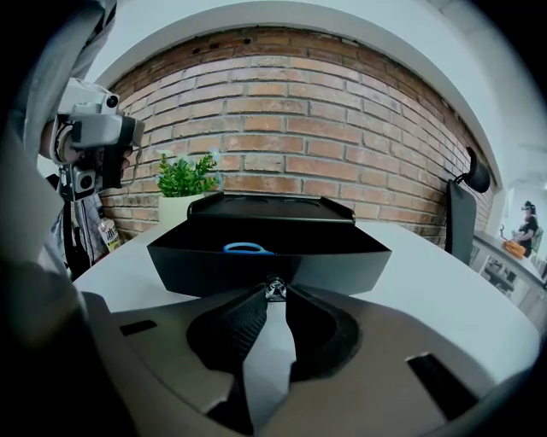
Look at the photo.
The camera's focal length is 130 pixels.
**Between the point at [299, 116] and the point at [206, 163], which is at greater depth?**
point at [299, 116]

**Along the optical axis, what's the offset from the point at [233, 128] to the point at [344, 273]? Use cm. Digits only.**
-20.5

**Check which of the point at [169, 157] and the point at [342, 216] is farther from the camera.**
point at [169, 157]

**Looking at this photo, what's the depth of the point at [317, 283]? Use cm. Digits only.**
12.7

